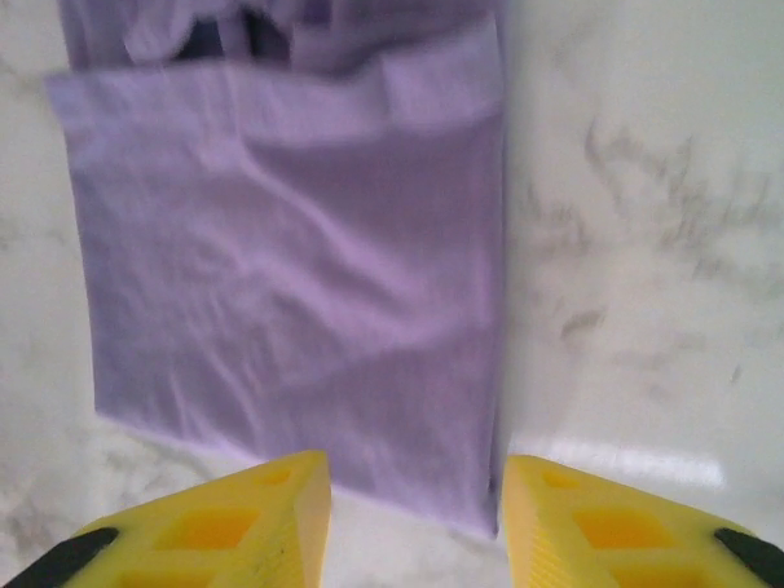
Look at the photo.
Prompt: Is the shirt located at x=285, y=265 further left than the gripper is?
Response: Yes

Prompt: If we only count the gripper's forward direction, how far is the shirt located at x=285, y=265 from the fingertips? Reply in plain English.
Response: The forward offset of the shirt located at x=285, y=265 from the gripper's fingertips along the tool axis is 118 millimeters.

